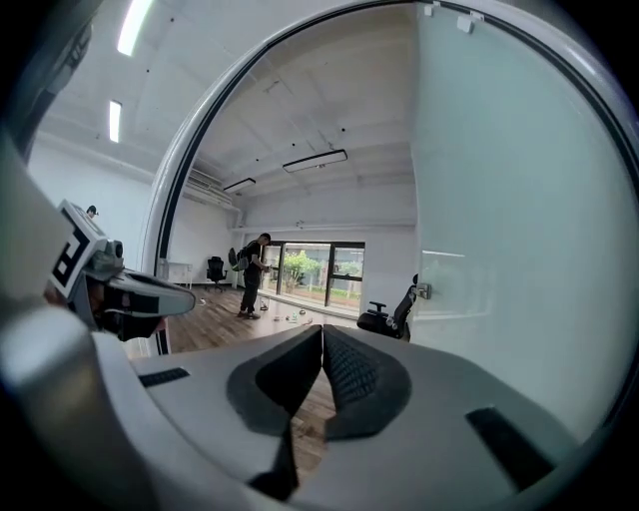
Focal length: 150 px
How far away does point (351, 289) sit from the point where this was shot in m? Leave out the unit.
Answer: 3.60
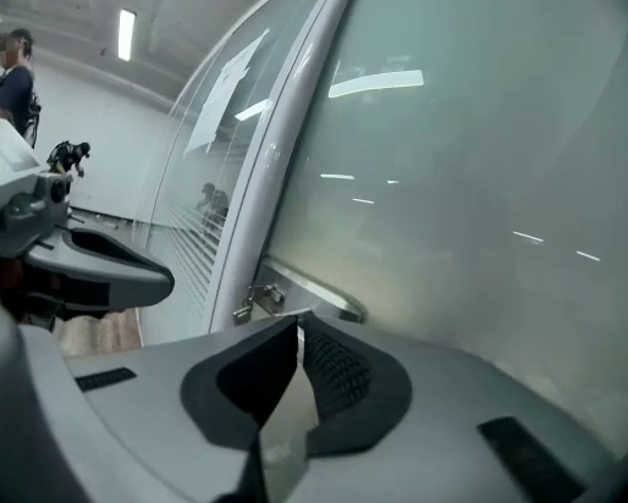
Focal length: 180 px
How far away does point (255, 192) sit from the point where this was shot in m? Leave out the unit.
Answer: 0.25
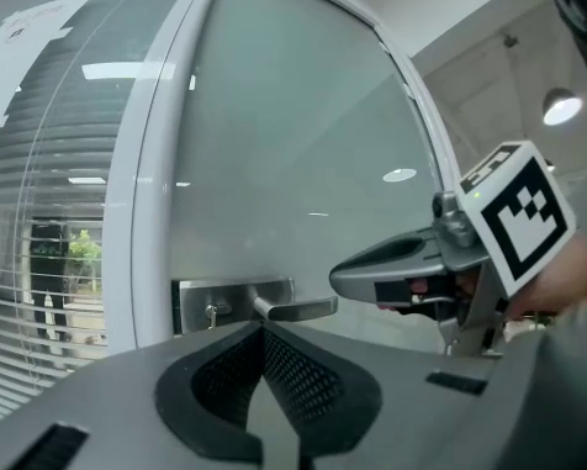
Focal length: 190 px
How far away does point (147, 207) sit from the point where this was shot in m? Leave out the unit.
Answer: 0.14
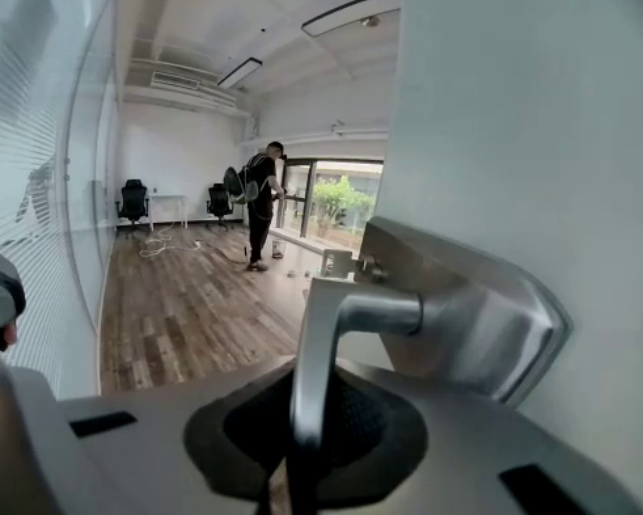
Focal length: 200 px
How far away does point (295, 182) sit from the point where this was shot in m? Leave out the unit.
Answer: 4.40
